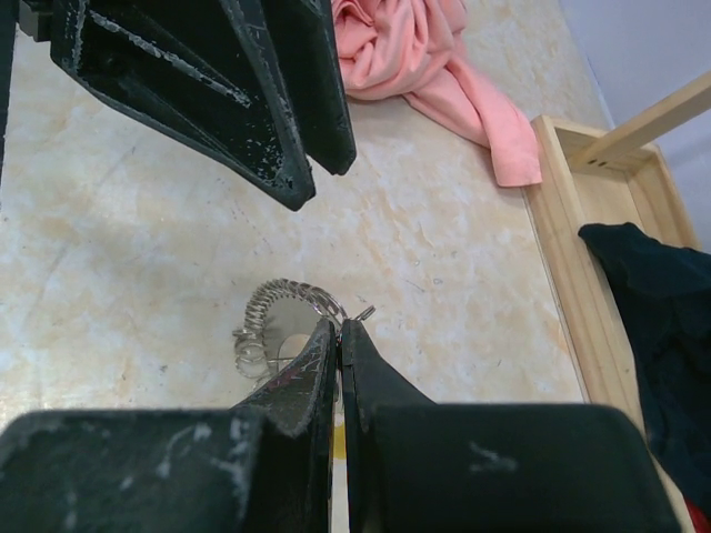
What direction, left or right, puts the gripper in line with the pink cloth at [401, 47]? From what I can see, right.
In gripper-forward terms, how far away is the pink cloth from the tips? Round it. 30 centimetres or so.
